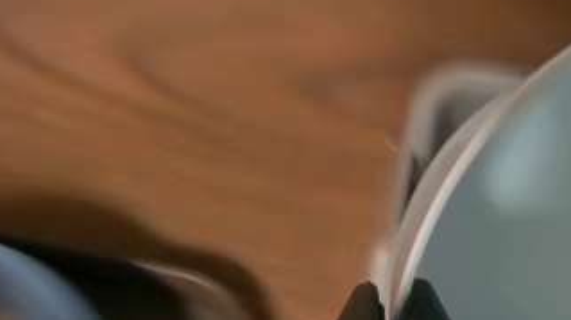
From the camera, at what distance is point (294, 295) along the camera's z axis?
295 mm

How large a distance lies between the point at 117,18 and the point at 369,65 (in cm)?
15.2

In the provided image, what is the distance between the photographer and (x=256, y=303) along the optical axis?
0.971 ft

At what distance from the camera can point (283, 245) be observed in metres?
0.304

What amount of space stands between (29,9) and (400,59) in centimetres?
22.1

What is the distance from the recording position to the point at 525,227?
11.9cm

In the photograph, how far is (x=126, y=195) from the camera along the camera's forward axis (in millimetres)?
321

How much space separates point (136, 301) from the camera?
0.301 metres

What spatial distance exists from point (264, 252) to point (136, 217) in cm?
6.8

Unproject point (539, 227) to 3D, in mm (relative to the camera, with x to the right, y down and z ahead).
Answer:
(55, 15, 119)

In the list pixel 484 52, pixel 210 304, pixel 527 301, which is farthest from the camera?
pixel 484 52

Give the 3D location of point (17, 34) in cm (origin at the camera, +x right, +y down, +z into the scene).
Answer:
(-15.3, -7.3, 36.0)

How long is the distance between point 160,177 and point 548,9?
0.248 m

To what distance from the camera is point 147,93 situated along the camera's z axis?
34.0cm

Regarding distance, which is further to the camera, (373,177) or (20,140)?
(20,140)

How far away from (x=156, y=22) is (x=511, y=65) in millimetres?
211

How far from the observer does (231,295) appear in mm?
298

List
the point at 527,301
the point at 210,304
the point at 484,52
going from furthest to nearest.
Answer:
1. the point at 484,52
2. the point at 210,304
3. the point at 527,301

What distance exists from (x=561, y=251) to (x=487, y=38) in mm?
239

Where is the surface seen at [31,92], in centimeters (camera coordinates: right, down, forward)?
(-13.9, -3.9, 34.7)

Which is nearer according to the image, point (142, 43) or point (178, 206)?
point (178, 206)

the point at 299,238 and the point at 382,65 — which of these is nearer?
the point at 299,238

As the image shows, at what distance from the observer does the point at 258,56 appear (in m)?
0.341
